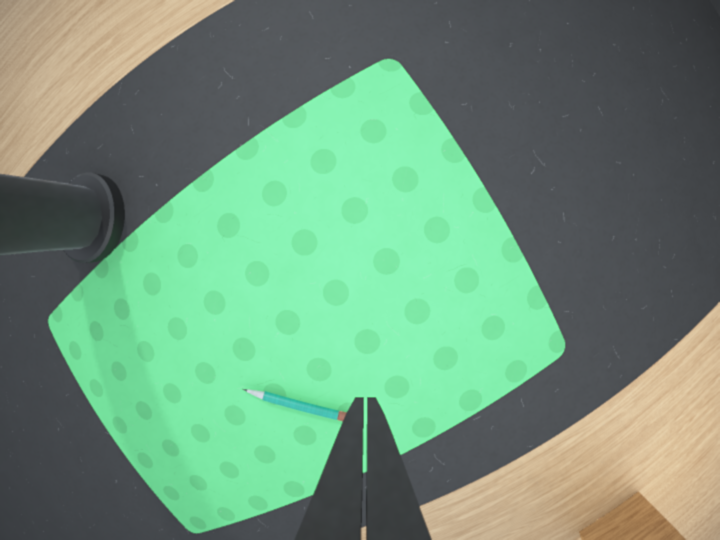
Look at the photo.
Where is the pen left-right relative to the gripper fingers, and how far?
(a) 6 centimetres to the left
(b) 6 centimetres to the right
a
left shift needed to align gripper with the spot at column 154, row 217?
(a) Yes
(b) No
a
Can you tell which is nearer the fingertips, the spot at column 160, row 537 or the spot at column 489, row 48?
(a) the spot at column 489, row 48
(b) the spot at column 160, row 537
a
how far ahead along the gripper direction is the pen
(a) 8 centimetres
(b) 11 centimetres
(c) 17 centimetres
c
Before grasping, in my camera's picture, do I need to go up or down to point straight at the spot at column 154, row 217?
(a) up
(b) down
a
